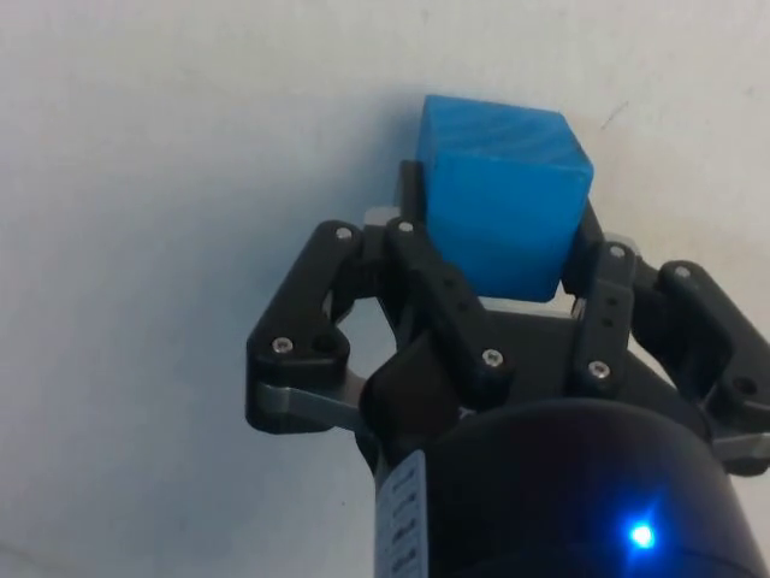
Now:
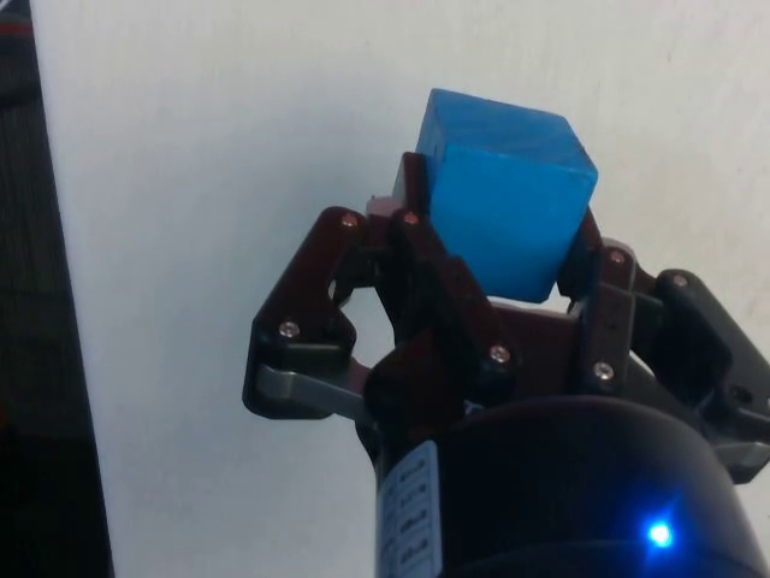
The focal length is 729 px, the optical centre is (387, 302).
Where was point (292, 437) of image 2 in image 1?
[199, 328]
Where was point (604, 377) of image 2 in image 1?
moved
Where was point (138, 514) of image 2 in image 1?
out of view
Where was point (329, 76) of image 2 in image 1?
out of view
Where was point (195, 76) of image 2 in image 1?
out of view
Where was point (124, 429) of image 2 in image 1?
out of view
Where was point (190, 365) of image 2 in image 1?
[34, 220]
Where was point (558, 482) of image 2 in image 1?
on the gripper
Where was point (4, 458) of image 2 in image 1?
out of view
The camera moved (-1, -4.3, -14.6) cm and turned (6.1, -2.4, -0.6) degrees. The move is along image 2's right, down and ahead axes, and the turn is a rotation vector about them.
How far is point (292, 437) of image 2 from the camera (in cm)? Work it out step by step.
Same point in image 1: (199, 328)
Lens distortion: small
With the camera's turn undone = (199, 328) rotated by (-6.1, 2.4, 0.6) degrees = (229, 404)
Shift in x = 229 - 292 = -63 px
Pixels from centre = 229 - 387 = -158 px
Depth = (focal length * move right - pixels from centre * move ahead) / shift = (729 * (-1) - (-158) * (-14.6)) / (-63) = (-729 - 2306.8) / (-63) = -3035.8 / (-63) = 48.2 cm
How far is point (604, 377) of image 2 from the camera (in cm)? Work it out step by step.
Same point in image 1: it moved, so can't triangulate
Depth by eye ≈ 14.1 cm
